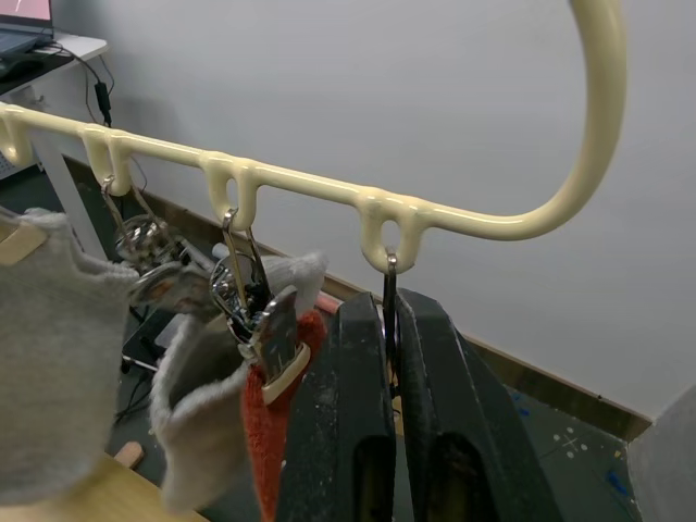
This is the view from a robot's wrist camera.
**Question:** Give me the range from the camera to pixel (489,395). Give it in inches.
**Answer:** 2.6

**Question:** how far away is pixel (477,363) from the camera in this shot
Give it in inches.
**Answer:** 2.8

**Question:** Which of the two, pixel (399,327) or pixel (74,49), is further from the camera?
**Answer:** pixel (74,49)

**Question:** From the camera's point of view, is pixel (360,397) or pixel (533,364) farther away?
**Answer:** pixel (533,364)

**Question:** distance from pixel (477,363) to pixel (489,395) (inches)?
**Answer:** 0.3

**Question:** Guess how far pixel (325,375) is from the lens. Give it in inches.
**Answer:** 2.8

